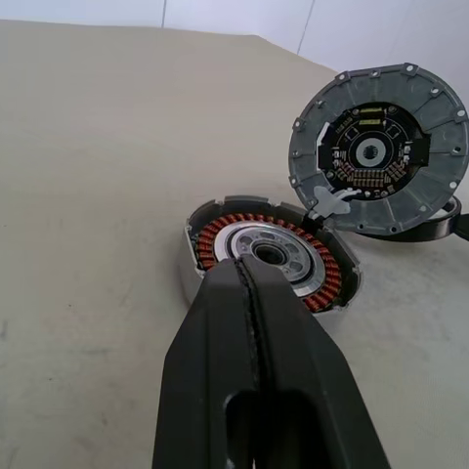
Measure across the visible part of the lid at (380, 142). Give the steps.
Actual size: about 7.8 cm
Opposite edges: (380, 67), (380, 234)
Size in pixels = 234 - 67 = 167 px
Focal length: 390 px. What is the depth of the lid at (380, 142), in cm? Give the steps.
Distance from the camera = focal length * actual size / size in pixels = 390 * 7.8 / 167 = 18.2 cm
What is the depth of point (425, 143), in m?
0.172
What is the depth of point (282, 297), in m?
0.074
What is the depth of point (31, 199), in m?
0.222
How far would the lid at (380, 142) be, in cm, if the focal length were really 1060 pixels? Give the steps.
Distance from the camera = focal length * actual size / size in pixels = 1060 * 7.8 / 167 = 49.5 cm
